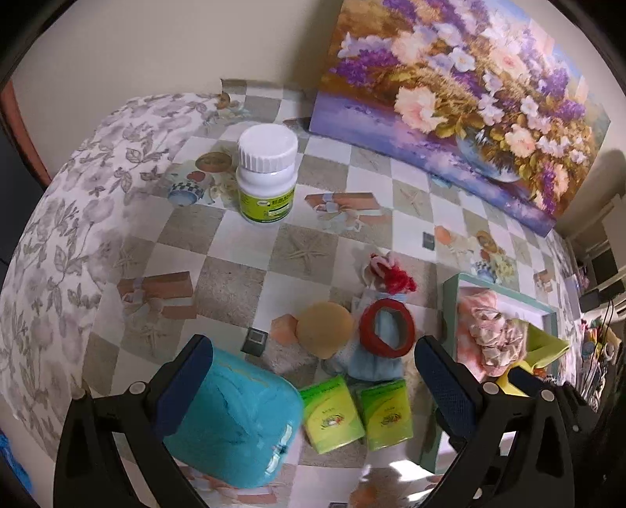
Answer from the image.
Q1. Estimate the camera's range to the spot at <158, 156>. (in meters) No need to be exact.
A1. 0.28

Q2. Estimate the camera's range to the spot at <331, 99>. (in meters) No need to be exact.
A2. 0.29

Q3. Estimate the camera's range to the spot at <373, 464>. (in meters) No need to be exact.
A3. 0.18

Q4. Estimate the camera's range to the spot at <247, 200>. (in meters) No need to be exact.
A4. 0.21

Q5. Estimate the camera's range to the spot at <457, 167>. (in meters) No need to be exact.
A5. 0.33

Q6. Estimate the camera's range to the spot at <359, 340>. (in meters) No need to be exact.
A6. 0.21

